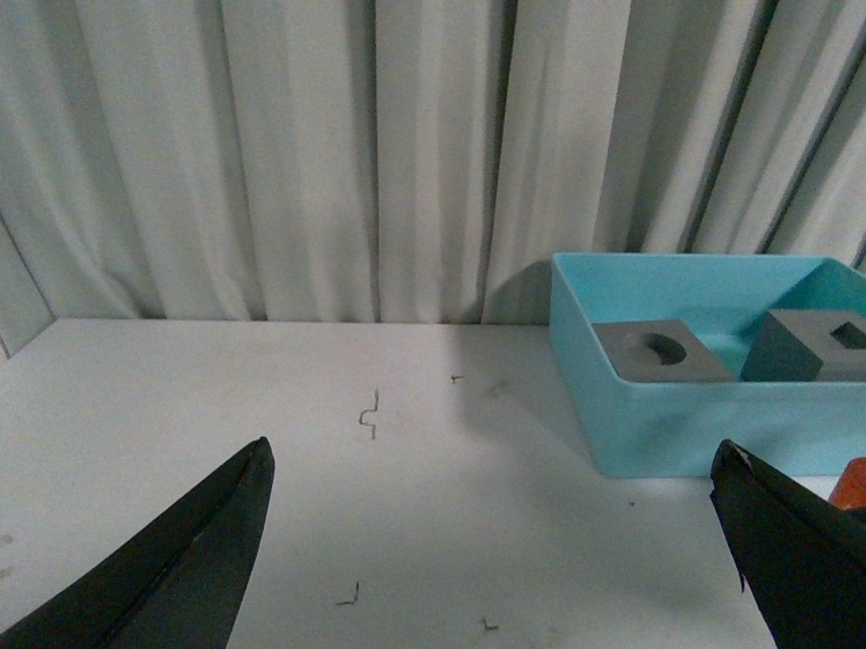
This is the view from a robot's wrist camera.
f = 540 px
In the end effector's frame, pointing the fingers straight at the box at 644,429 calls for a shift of 151 millimetres right and 196 millimetres down.
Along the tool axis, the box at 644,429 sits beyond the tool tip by 237 millimetres.
